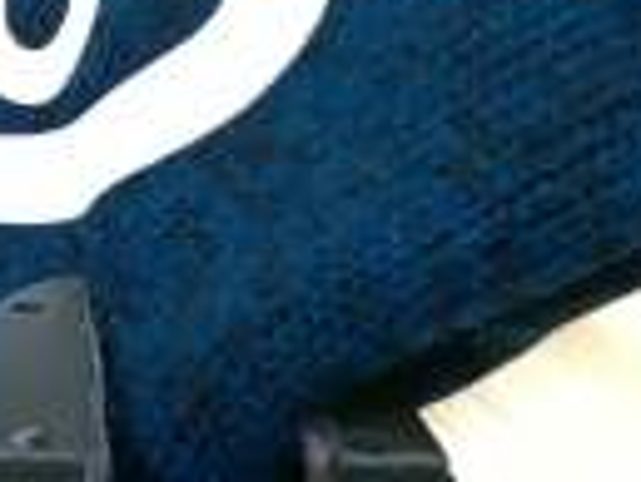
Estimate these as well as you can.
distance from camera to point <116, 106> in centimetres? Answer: 10.3 centimeters
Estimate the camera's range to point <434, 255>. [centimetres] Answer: 8.4 centimeters
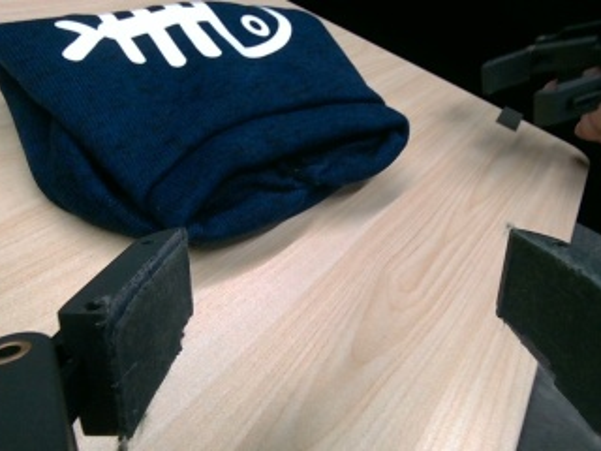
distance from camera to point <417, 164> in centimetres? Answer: 30.0 centimeters
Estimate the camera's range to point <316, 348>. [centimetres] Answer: 17.3 centimeters
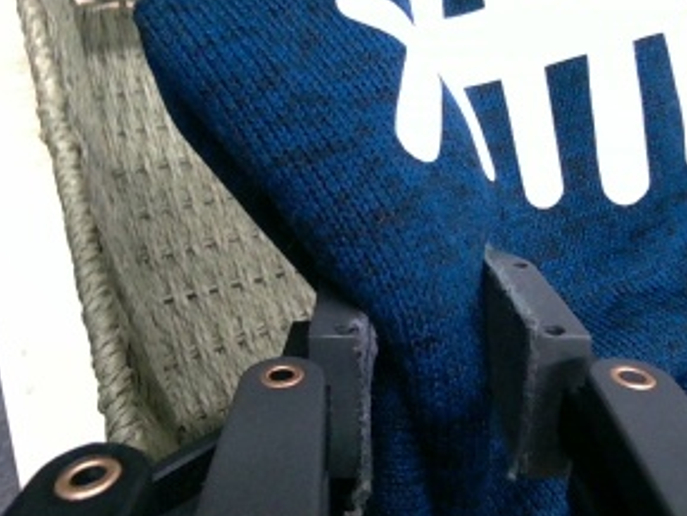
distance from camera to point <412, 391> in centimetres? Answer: 8.5 centimeters
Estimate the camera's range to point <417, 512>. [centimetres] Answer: 8.5 centimeters
